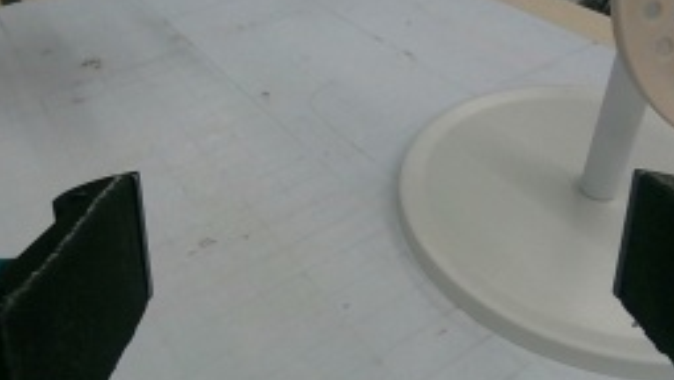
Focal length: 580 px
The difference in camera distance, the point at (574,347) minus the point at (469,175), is -7.7 cm.
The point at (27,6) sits 53.8 cm from the camera.
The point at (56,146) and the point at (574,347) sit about 32.0 cm from each other.
